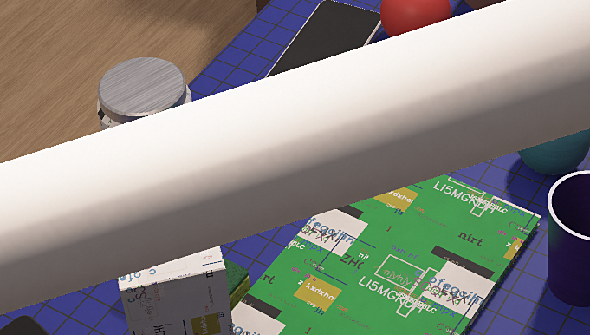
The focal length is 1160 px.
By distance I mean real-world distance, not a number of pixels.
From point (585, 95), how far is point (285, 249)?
0.51 meters

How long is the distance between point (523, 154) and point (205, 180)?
577 millimetres

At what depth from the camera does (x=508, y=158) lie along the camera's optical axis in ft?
3.51

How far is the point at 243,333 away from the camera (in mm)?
930

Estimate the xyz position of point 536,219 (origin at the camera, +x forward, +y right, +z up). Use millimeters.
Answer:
(1003, 209, -45)

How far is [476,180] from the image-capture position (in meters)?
1.05

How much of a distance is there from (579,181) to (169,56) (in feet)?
4.81

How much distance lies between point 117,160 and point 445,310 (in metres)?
0.49

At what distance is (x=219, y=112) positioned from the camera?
516 mm

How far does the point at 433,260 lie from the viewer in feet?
3.20

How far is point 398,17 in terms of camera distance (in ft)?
3.75

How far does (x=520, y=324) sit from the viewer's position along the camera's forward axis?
94.0 cm

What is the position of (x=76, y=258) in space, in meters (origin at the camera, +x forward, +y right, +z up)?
(0.515, -0.097, -0.040)

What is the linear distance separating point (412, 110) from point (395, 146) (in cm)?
1.7

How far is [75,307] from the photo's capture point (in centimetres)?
96.9

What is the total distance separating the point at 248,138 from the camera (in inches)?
19.95

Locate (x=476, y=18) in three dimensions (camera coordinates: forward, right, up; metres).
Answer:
(0.517, 0.081, 0.066)
